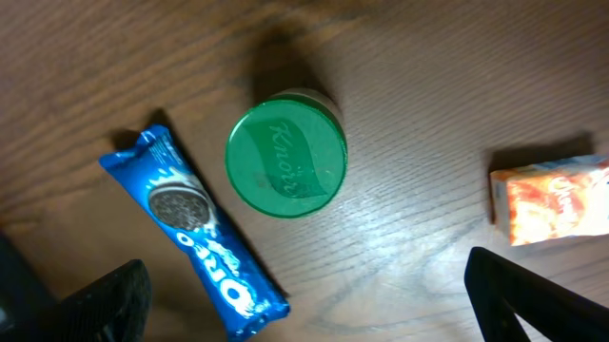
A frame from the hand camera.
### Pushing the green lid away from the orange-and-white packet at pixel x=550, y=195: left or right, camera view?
left

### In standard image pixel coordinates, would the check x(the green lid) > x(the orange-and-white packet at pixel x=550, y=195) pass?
no

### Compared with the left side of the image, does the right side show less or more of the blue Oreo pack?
less

